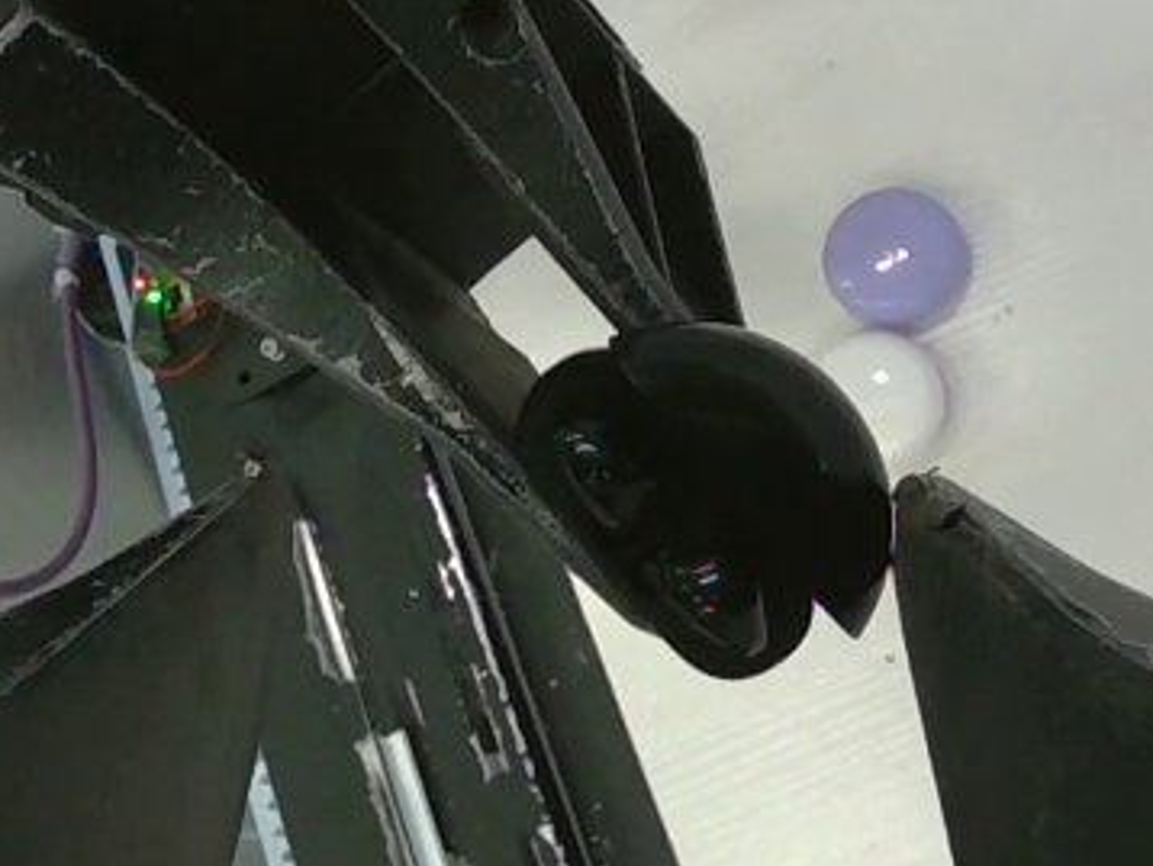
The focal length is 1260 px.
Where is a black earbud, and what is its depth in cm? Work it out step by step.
Pixel: (710, 465)
Opposite edges: (616, 339), (813, 614)
Size in pixels = √((813 − 616)² + (614 − 339)²) = 338 px
True size ≈ 4.2 cm
Depth = focal length × true size ÷ size in pixels = 1260 × 4.2 ÷ 338 = 15.7 cm
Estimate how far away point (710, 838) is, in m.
0.452
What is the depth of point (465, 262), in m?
0.222
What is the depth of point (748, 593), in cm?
16.0
